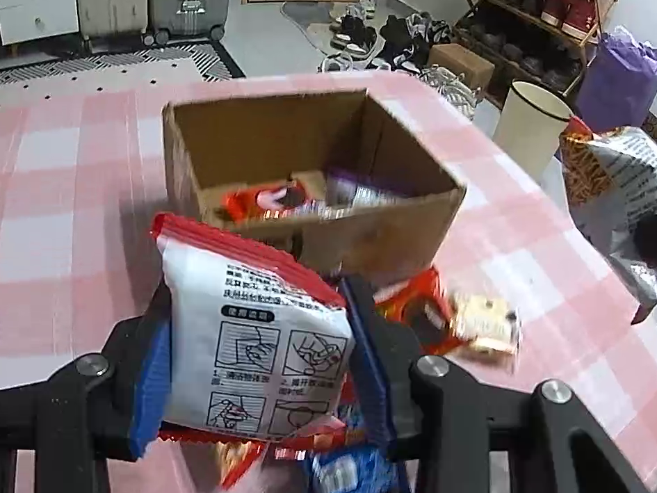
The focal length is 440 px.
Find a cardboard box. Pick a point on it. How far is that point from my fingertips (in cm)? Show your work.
Where the fingertips would meet: pixel (267, 297), depth: about 13.1 cm
Cardboard box: pixel (233, 143), depth: about 47.5 cm
Forward = object depth - fingertip depth = 47.5 - 13.1 = 34.4 cm
Right of the fingertips: about -3.8 cm
Down from the fingertips: about -7.9 cm
Distance = sqrt(forward^2 + right^2 + down^2) = sqrt(34.4^2 + (-3.8)^2 + (-7.9)^2) = 35.5 cm
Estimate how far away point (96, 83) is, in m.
1.68
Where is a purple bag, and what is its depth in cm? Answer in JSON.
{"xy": [623, 77], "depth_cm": 127.2}
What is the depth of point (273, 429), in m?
0.10
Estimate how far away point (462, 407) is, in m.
0.06
